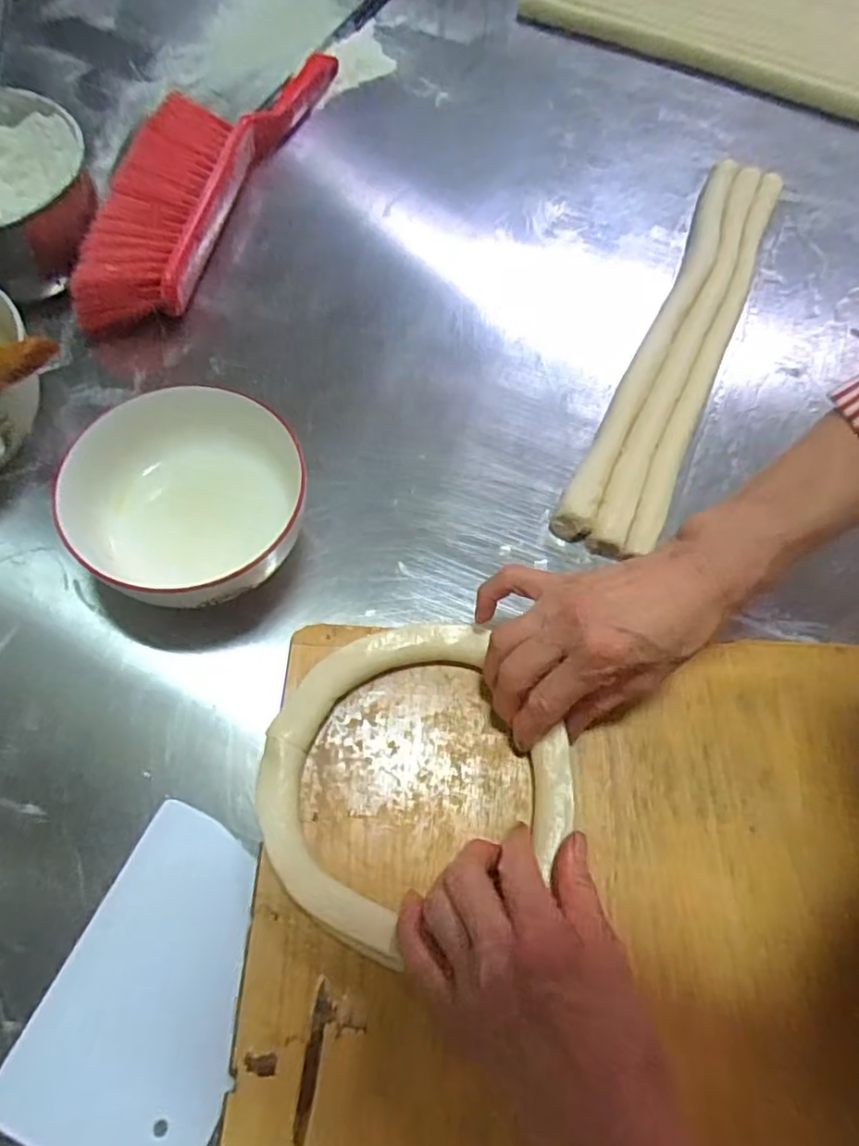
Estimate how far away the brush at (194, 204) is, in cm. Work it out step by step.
Edges: (312, 54), (141, 323)
Physical span across the view ≈ 27.4 cm
Apparent span = √((312 − 141)² + (323 − 54)²) = 319 px
Focal length ≈ 640 px
Distance from the camera = focal length × physical span ÷ apparent span = 640 × 27.4 ÷ 319 = 55.0 cm
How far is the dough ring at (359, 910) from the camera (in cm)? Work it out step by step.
Edges: (289, 898), (564, 727)
Physical span across the view ≈ 18.1 cm
Apparent span = √((564 − 289)² + (898 − 727)²) = 324 px
Distance from the camera = focal length × physical span ÷ apparent span = 640 × 18.1 ÷ 324 = 35.8 cm
